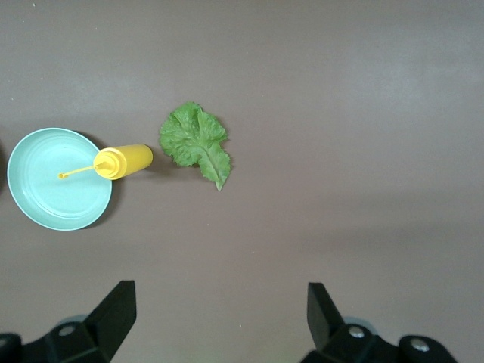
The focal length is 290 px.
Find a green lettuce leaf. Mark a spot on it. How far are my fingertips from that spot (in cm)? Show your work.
Where the fingertips would meet: pixel (224, 289), depth: about 16.4 cm
Green lettuce leaf: pixel (192, 134), depth: about 54.6 cm
Ahead = object depth - fingertip depth = 54.6 - 16.4 = 38.2 cm
Right of the fingertips: about -8.5 cm
Down from the fingertips: about -15.0 cm
Straight-line distance = sqrt(ahead^2 + right^2 + down^2) = sqrt(38.2^2 + (-8.5)^2 + (-15.0)^2) = 41.9 cm
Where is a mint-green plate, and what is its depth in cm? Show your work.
Location: (61, 204)
Edges: (39, 130), (77, 228)
Apparent span = sqrt((77 - 39)^2 + (228 - 130)^2) = 105 px
Actual span: about 19.6 cm
Depth = focal length * actual span / apparent span = 290 * 19.6 / 105 = 54.1 cm
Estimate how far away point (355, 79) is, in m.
0.533
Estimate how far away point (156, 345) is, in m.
0.635
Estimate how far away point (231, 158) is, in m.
0.562
